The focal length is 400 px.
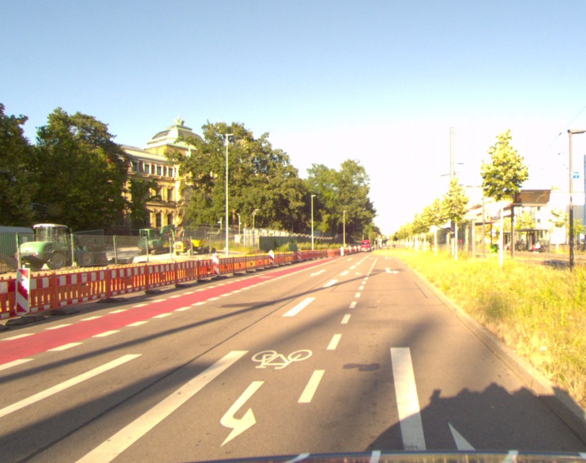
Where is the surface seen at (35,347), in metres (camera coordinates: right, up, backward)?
(-4.54, -2.16, -8.54)

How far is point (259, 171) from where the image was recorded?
7935 centimetres

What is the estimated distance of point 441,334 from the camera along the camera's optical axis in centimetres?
676

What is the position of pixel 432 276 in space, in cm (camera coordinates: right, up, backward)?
(577, -183, -1562)

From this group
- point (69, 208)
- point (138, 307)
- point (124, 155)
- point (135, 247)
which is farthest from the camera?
point (124, 155)

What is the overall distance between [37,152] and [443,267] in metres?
43.5

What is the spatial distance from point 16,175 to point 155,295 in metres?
35.9

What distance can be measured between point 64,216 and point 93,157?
7.49 metres

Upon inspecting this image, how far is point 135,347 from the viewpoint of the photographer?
7871 mm

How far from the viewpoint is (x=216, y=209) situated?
251 ft

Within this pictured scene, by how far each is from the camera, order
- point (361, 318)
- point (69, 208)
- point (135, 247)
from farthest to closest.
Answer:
point (69, 208) → point (135, 247) → point (361, 318)

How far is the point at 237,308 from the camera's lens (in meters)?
11.6

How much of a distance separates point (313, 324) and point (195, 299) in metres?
6.83

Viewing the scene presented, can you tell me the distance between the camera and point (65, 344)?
28.5 feet

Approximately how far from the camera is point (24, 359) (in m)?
7.58

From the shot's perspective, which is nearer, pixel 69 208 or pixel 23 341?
pixel 23 341

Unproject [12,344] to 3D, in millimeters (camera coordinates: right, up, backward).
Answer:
(-5166, -2213, -9008)

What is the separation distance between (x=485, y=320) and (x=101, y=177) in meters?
49.6

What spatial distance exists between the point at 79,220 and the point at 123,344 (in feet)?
142

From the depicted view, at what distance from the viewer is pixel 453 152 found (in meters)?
27.7

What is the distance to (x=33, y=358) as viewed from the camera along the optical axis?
7646 millimetres

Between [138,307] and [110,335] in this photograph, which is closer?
[110,335]

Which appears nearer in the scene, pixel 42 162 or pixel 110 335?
pixel 110 335
